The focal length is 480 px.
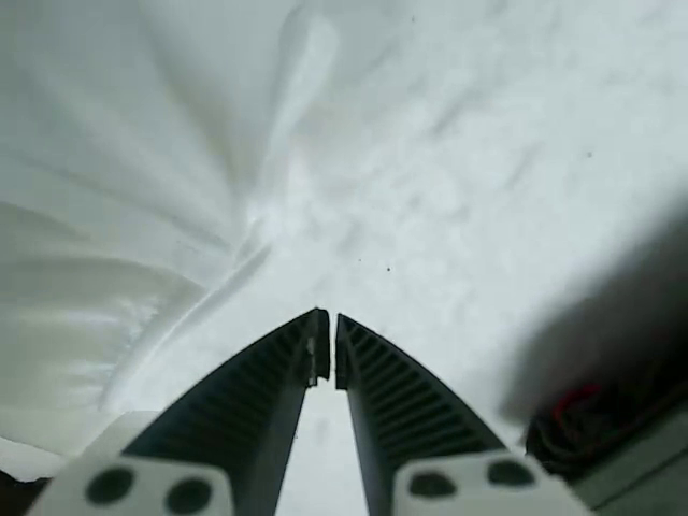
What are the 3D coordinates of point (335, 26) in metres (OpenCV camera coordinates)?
(-0.005, -0.061, 0.128)

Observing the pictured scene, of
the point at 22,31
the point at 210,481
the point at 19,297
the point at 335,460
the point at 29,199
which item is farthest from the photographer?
the point at 335,460

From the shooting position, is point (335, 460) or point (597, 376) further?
point (335, 460)

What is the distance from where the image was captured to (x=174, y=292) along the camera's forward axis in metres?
0.182

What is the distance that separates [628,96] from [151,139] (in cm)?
13.7

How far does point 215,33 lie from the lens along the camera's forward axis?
5.19 inches

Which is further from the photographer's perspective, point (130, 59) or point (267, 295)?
point (267, 295)

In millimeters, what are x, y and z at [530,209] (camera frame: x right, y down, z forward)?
(54, -15, 149)

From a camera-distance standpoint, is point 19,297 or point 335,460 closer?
point 19,297

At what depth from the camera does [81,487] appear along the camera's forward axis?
2.81 inches

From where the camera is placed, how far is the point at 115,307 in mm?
189

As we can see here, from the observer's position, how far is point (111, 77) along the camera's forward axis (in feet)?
0.464

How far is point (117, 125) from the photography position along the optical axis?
0.149 metres

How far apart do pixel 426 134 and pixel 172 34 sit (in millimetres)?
75

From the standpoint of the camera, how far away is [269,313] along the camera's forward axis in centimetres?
18.2

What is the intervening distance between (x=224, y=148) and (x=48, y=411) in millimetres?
167

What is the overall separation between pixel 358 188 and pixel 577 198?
0.066 metres

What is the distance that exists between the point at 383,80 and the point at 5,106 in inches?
4.62

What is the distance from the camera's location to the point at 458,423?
91 mm

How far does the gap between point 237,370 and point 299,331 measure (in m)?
0.022

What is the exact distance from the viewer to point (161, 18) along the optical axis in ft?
0.431

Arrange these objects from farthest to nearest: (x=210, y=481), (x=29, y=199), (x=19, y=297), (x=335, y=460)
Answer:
(x=335, y=460)
(x=19, y=297)
(x=29, y=199)
(x=210, y=481)

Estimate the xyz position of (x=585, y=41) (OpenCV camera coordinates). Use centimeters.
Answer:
(5.8, -5.5, 12.3)
